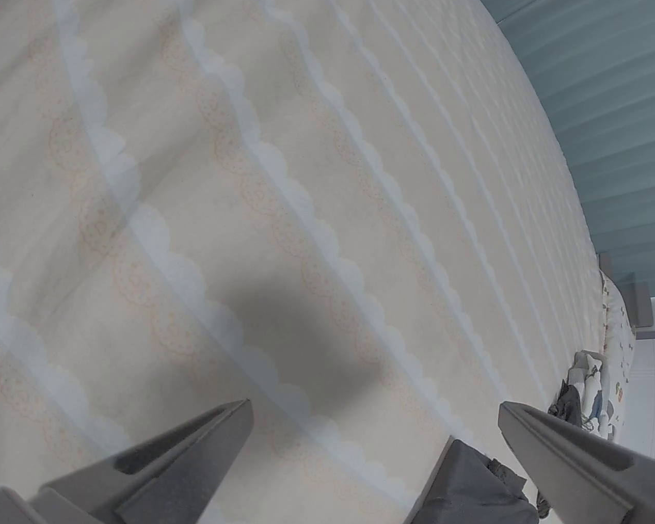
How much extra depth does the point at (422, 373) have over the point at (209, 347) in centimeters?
6.5 centimeters
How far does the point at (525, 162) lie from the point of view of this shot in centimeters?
40.5 centimeters
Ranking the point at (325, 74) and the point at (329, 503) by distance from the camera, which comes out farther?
the point at (325, 74)
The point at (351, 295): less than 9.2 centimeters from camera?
nope
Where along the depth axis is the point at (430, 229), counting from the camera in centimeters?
21.6 centimeters
